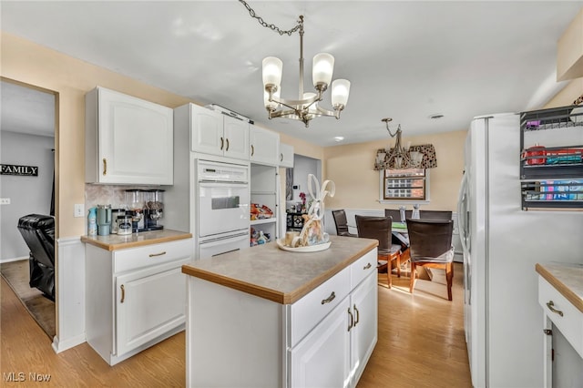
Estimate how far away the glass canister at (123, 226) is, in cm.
221.3
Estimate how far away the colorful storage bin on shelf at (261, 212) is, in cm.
352.5
